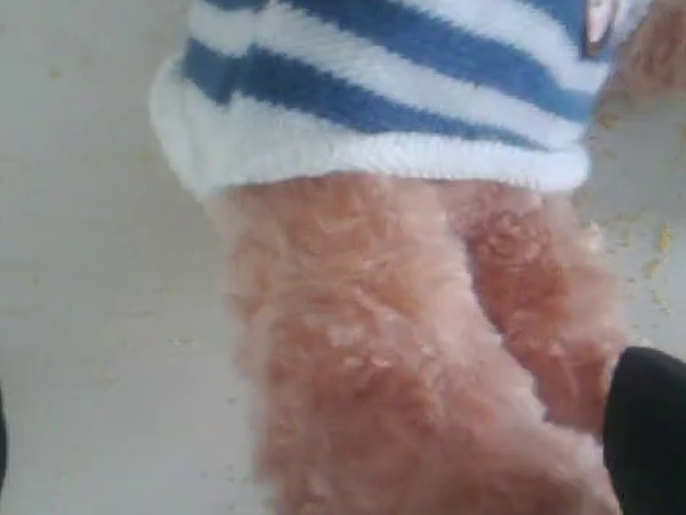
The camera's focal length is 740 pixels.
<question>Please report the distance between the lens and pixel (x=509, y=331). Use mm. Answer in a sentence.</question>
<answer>The range from the camera to pixel (x=509, y=331) is 169 mm.</answer>
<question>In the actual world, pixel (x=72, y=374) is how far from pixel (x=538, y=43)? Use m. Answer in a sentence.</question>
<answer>The 3D distance between pixel (x=72, y=374) and pixel (x=538, y=43) comes to 0.161 m.</answer>
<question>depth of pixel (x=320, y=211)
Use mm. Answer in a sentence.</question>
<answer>The camera sees pixel (x=320, y=211) at a depth of 143 mm.</answer>
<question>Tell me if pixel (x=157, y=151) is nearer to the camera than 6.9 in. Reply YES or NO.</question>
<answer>NO.</answer>
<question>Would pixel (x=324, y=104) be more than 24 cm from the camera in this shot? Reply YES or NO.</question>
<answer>NO.</answer>
